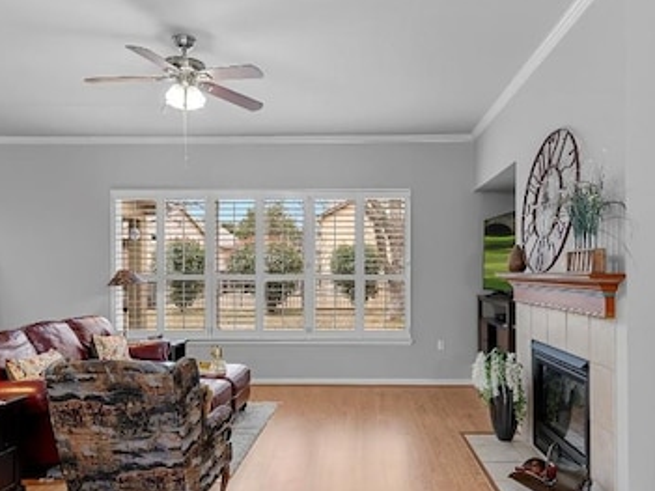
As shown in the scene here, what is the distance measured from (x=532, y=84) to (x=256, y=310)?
13.9ft

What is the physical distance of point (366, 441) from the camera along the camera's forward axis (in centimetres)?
516

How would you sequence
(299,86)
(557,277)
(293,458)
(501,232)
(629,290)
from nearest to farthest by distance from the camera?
(629,290)
(557,277)
(293,458)
(299,86)
(501,232)

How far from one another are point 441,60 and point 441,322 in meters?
3.50

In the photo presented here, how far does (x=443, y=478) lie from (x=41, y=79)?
4.55 m

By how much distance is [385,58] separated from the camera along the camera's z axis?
504cm

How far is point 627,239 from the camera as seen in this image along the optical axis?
3.24m

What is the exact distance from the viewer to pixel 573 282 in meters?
3.61

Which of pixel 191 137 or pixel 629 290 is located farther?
pixel 191 137

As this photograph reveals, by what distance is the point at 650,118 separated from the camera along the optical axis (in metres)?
3.23

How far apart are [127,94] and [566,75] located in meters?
3.85

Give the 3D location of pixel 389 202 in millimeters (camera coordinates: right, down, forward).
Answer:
(741, -505, 7820)

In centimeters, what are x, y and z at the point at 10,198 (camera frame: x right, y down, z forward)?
(-379, -55, 801)

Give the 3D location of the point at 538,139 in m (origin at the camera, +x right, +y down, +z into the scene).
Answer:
(1.57, -0.79, 4.87)

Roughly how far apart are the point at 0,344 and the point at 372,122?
13.7 ft

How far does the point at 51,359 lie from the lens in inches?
196

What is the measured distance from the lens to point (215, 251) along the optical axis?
7917mm

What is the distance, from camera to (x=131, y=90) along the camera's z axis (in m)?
5.97

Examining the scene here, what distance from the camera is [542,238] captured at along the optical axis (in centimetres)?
472

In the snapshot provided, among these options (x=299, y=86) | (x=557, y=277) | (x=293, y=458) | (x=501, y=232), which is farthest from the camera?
(x=501, y=232)

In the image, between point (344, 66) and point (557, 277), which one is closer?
point (557, 277)

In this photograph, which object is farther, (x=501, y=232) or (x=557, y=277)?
(x=501, y=232)

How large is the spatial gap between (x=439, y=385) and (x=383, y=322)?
990 millimetres
